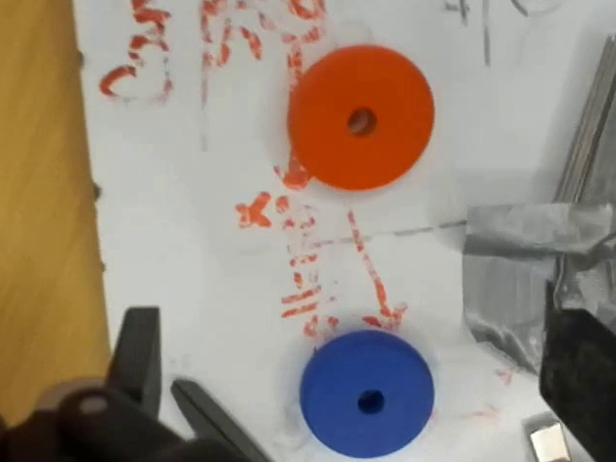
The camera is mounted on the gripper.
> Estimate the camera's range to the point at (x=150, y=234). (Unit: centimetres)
19.6cm
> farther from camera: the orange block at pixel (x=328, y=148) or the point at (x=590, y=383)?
The orange block at pixel (x=328, y=148)
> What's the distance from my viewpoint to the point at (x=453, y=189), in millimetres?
206mm
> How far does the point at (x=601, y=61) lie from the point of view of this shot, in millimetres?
202mm
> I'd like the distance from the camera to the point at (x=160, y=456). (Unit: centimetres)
9.3cm
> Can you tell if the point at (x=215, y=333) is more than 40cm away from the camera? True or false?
False
